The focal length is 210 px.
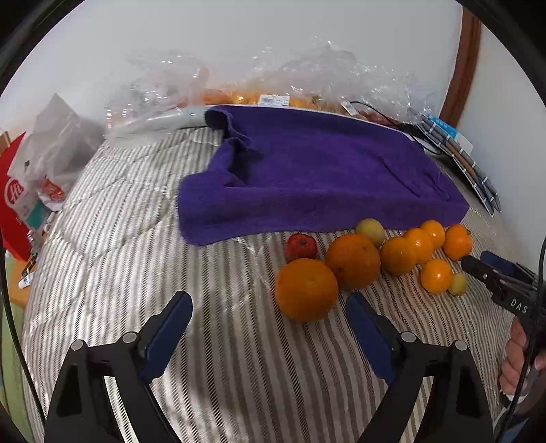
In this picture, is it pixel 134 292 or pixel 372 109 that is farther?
pixel 372 109

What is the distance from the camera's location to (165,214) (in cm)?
17.5

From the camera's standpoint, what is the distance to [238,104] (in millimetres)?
332

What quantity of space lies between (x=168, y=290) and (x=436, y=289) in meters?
0.217

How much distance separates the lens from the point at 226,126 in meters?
0.213

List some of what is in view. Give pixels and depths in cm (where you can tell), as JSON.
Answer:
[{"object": "red paper bag", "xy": [13, 197]}, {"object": "small red fruit", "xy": [300, 246], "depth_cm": 14.6}, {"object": "yellow-green fruit", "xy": [370, 231], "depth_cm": 15.9}, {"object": "purple towel-lined tray", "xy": [317, 170], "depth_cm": 23.0}]

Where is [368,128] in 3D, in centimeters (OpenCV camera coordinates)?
(17.3, -18.7, 30.2)

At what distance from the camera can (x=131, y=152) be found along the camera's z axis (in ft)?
0.788

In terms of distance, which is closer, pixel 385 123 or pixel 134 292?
pixel 134 292

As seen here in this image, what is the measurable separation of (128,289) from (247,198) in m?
0.113

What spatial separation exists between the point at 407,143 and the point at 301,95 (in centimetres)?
22.2

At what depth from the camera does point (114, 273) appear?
132 mm

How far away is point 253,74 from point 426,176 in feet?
1.239

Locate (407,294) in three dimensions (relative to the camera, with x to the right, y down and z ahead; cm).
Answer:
(11.9, 5.1, 14.7)

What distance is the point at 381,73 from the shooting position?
0.329 m

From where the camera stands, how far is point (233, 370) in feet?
0.340

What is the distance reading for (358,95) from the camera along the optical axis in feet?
1.163

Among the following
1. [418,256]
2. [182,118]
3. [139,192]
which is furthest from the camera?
[182,118]
